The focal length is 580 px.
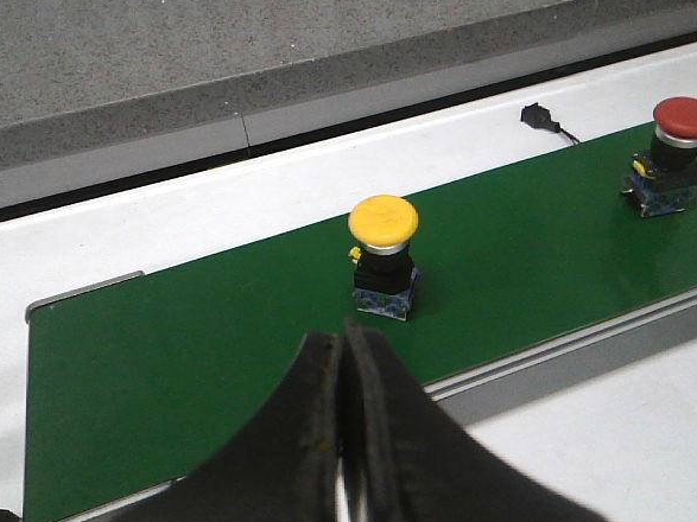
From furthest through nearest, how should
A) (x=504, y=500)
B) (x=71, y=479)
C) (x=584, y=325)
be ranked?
(x=584, y=325), (x=71, y=479), (x=504, y=500)

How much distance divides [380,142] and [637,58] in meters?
0.319

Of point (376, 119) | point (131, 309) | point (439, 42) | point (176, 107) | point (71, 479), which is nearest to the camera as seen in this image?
point (71, 479)

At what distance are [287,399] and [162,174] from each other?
1.727 ft

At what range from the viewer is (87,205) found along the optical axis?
0.551 meters

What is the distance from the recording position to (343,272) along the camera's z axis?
0.388m

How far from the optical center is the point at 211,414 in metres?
0.328

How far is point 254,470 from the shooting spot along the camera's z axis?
0.069 meters

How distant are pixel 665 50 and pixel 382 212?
1.744ft

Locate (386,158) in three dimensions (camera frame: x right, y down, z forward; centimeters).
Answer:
(3.7, -10.1, 57.0)

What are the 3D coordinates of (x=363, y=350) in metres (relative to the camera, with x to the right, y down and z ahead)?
(0.003, 0.016, 0.108)

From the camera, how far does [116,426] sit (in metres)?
0.328

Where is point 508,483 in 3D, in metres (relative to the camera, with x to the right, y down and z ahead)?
(0.018, 0.025, 0.068)

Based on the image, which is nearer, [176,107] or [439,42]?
[176,107]

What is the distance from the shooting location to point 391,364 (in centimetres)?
10.2

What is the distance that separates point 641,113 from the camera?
23.31 inches

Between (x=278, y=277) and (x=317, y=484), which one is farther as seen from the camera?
(x=278, y=277)

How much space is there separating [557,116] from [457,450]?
58.5 cm

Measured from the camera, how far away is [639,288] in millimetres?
364

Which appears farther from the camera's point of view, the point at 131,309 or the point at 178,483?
the point at 131,309

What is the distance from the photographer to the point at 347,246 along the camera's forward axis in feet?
1.325

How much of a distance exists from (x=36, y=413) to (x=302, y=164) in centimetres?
32.6

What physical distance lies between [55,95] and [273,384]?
0.348 meters
